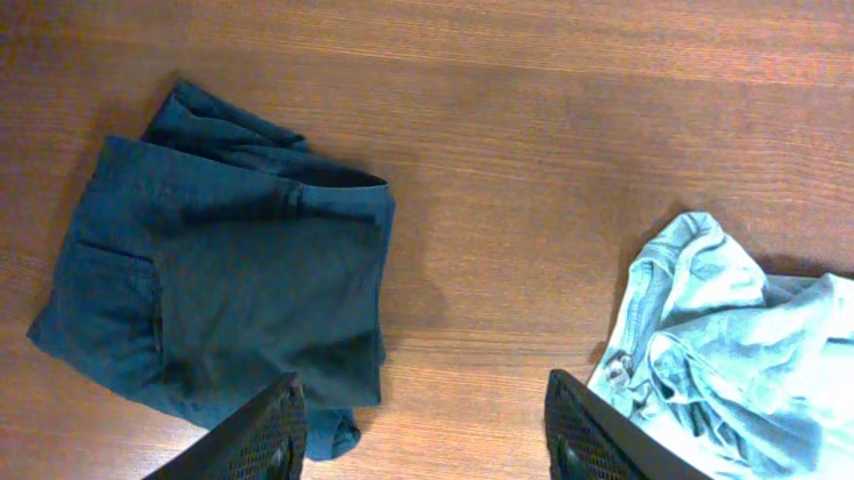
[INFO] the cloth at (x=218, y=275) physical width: 274 mm.
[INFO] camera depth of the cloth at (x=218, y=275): 318 mm.
